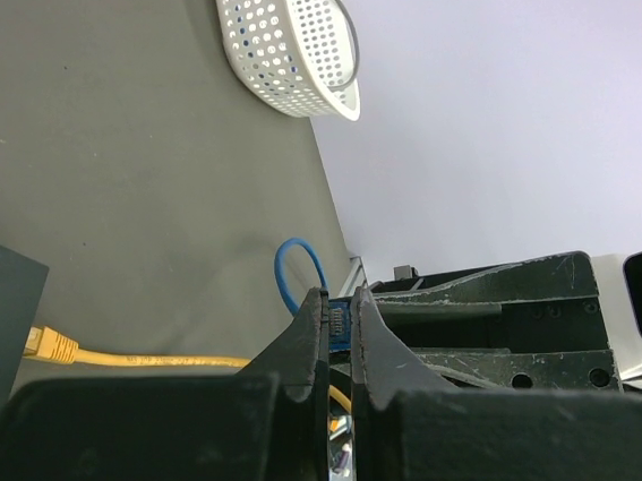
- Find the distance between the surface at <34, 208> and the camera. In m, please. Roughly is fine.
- approximately 0.23 m
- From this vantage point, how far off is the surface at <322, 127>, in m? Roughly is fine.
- approximately 0.71 m
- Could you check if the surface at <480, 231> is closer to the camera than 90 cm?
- yes
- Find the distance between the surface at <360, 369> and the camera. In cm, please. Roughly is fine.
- approximately 8 cm
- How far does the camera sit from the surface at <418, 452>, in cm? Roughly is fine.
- approximately 3 cm
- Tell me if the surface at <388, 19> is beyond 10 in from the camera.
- yes
